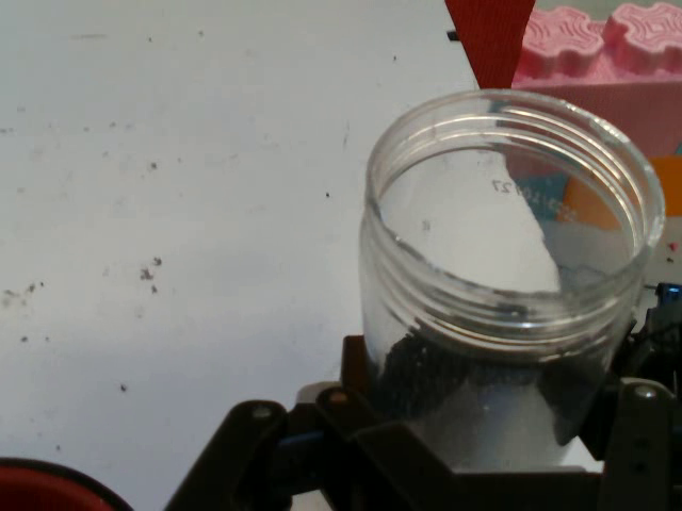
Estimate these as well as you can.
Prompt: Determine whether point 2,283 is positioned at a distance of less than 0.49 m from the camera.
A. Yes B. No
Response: A. Yes

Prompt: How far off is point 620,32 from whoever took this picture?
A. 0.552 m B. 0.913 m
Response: B. 0.913 m

